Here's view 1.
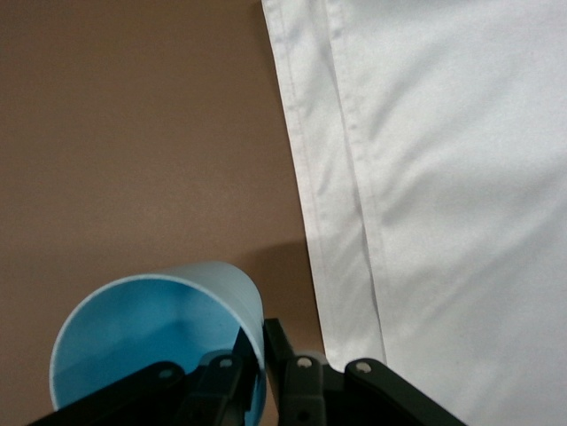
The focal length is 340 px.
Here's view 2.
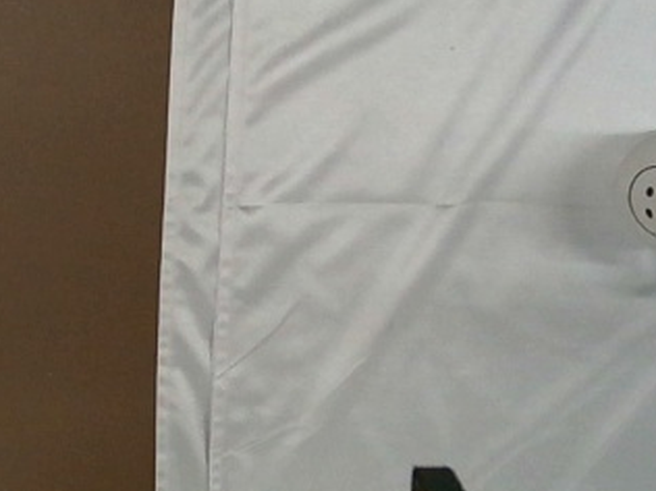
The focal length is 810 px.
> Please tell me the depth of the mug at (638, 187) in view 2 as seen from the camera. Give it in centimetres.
Approx. 59.1 centimeters.
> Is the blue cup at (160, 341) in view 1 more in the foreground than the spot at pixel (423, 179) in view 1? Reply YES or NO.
YES.
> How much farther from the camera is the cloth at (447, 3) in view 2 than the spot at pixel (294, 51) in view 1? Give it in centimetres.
33.4 centimeters.
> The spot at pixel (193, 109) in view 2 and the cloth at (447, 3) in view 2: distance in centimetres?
Approx. 19.7 centimeters.
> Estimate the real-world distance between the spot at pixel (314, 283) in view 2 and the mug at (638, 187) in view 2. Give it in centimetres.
Approx. 23.8 centimeters.
